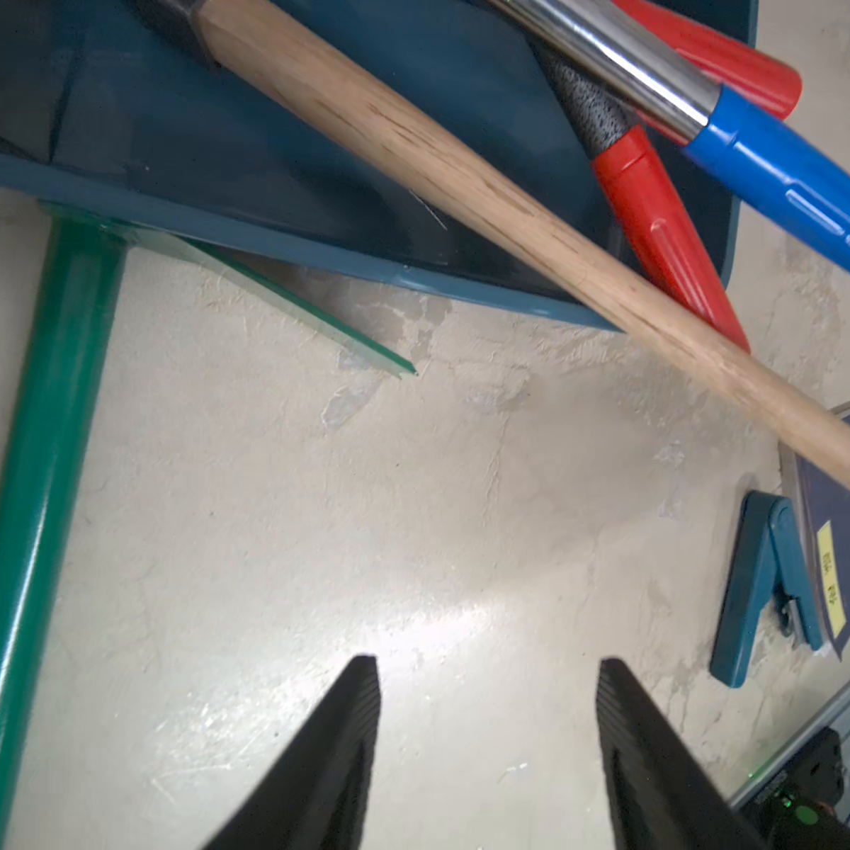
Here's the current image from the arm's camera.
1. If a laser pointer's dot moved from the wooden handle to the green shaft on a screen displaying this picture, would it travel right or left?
left
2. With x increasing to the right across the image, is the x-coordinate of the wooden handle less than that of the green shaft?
no
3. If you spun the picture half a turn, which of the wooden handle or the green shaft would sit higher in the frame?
the green shaft
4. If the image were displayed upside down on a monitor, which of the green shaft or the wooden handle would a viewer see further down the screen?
the wooden handle
